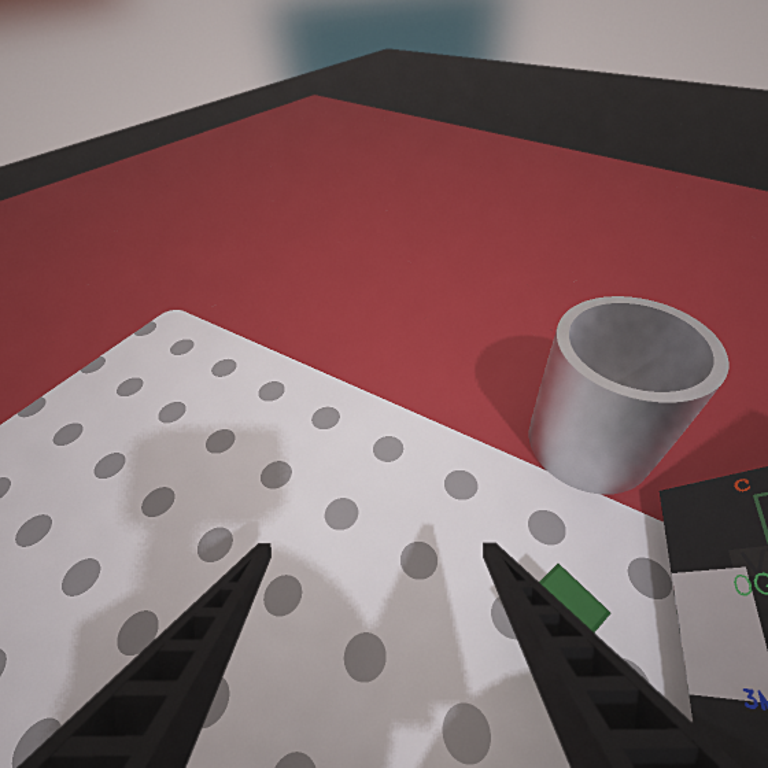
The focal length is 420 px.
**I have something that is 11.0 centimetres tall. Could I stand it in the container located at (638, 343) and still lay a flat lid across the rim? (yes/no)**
No.

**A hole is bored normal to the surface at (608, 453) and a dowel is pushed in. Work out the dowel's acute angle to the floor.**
1°.

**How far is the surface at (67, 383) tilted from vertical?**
86°.

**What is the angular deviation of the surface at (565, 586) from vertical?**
89°.

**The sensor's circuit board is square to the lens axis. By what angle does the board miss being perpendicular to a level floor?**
48°.

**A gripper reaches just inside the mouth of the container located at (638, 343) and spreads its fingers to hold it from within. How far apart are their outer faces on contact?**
4.8 centimetres.

